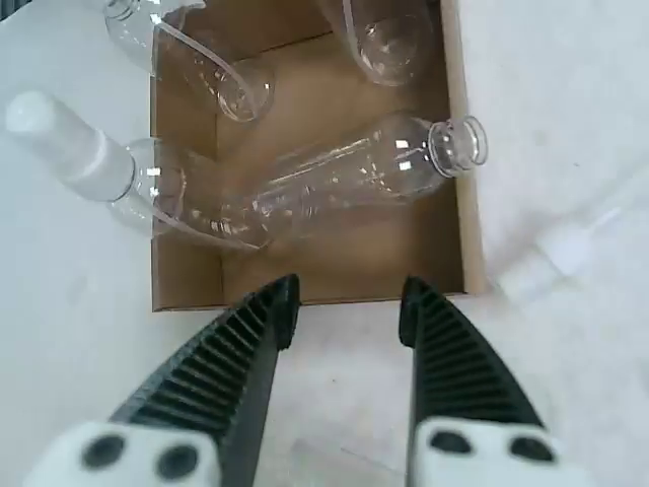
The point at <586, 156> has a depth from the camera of 204 mm.
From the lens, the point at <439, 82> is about 241 mm away.
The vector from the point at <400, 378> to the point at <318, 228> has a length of 88 mm.
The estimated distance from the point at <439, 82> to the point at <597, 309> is 135 mm.
